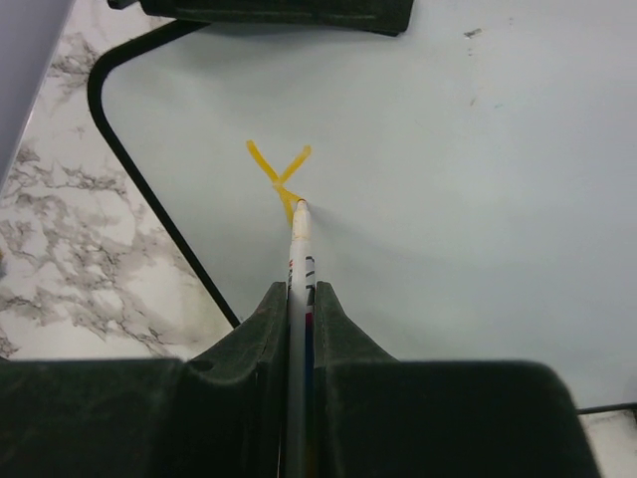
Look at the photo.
Prompt: Pixel <431, 77> is how far from pixel <602, 362>? I need it in mm. Roughly is fine.
Response: around 210 millimetres

Prompt: Range to pixel <602, 362>? I need it in mm. Roughly is fine.
Response: around 238 millimetres

Prompt: please estimate depth for pixel <494, 167>
I need it in mm. Roughly is fine.
Response: around 168 millimetres

Prompt: distance from camera to pixel <288, 87>? I need it in mm. Roughly is fine.
Response: around 154 millimetres

Prompt: how far away is pixel <43, 237> from the camera in this shot
I need it in mm. Roughly is fine.
Response: around 451 millimetres

